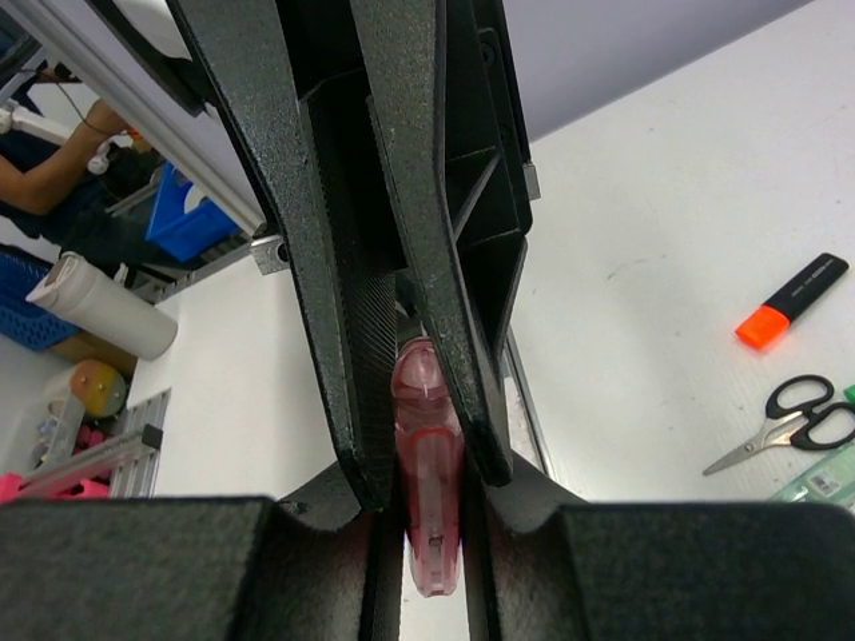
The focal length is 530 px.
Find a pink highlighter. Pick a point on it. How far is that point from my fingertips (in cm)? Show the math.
Where the fingertips would meet: at (433, 391), depth: about 14.9 cm
Pink highlighter: at (429, 437), depth: about 8.8 cm
Forward = object depth - fingertip depth = 8.8 - 14.9 = -6.1 cm
Right of the fingertips: about 0.0 cm
Down from the fingertips: about 0.0 cm
Total distance = sqrt(forward^2 + right^2 + down^2) = sqrt((-6.1)^2 + 0.0^2 + 0.0^2) = 6.1 cm
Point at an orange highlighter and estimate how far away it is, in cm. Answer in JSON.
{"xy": [788, 303], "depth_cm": 43.1}
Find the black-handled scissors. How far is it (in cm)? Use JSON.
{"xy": [788, 426], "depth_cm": 39.7}
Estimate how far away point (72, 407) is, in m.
2.04
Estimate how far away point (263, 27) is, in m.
0.09
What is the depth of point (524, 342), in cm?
54.8
